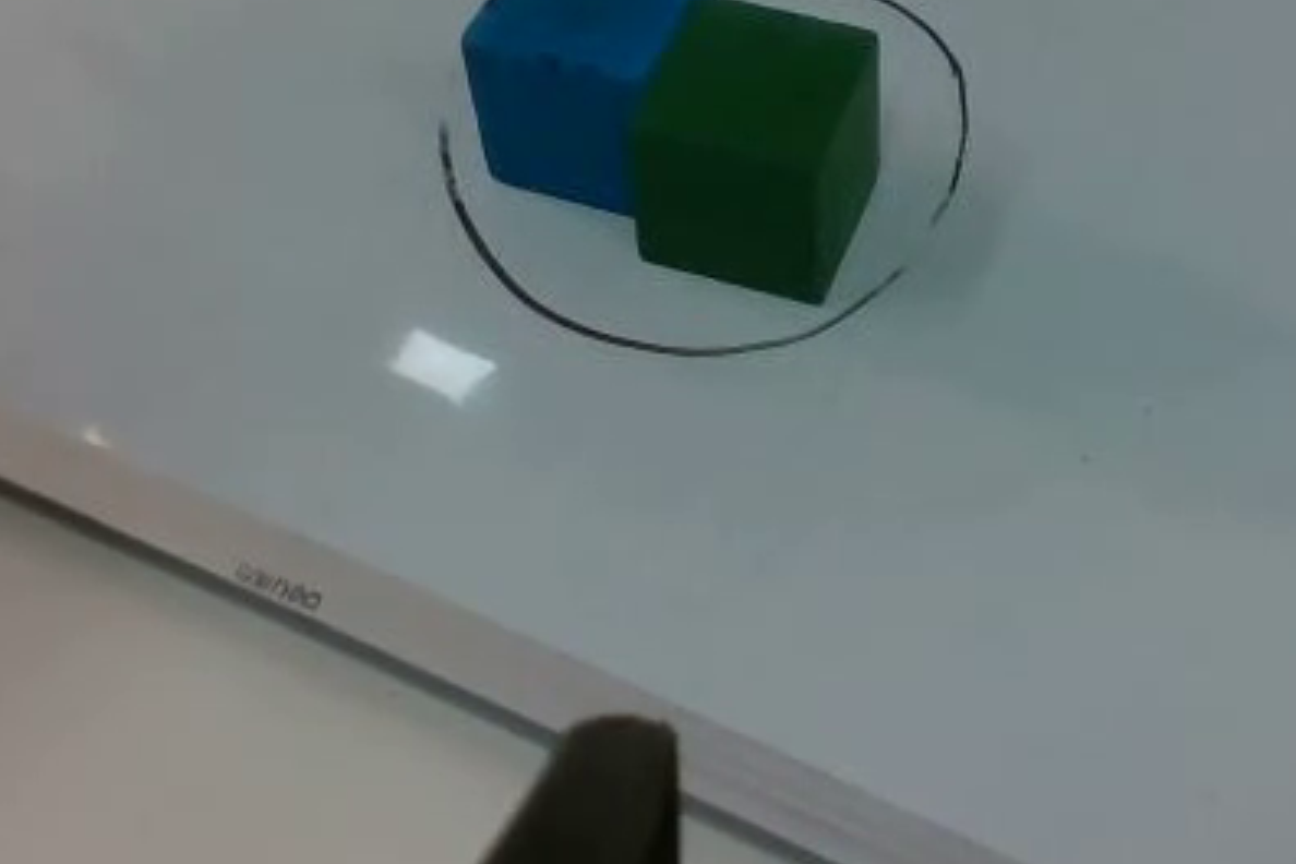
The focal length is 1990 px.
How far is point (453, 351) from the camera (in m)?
0.495
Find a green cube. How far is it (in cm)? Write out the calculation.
Pixel: (754, 148)
Edge pixels: (722, 280), (788, 14)
Apparent size = √((788 - 722)² + (280 - 14)²) = 274 px
Physical size ≈ 6.8 cm
Distance from the camera = focal length · physical size / apparent size = 1990 · 6.8 / 274 = 49.4 cm
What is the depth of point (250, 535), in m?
0.463
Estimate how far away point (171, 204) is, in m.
0.534
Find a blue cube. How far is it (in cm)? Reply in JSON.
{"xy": [564, 40], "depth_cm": 48.8}
